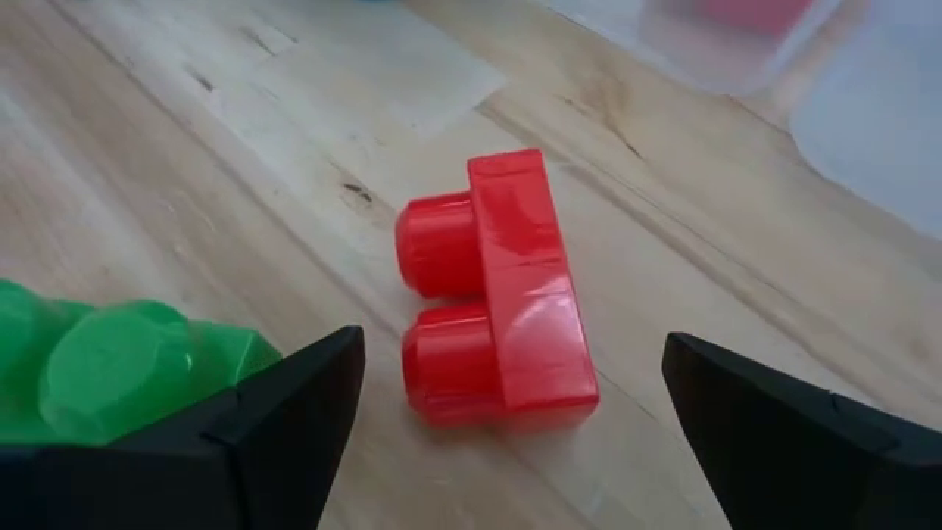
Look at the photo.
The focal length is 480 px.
- Laying a cloth over one half of the frame, right or left, which half leaves the green brick at (x=103, y=370) covered?
(A) right
(B) left
- B
- To bring the small red brick at (x=501, y=311) toward the green brick at (x=103, y=370), should the gripper drag it leftward in the image?
(A) no
(B) yes
- B
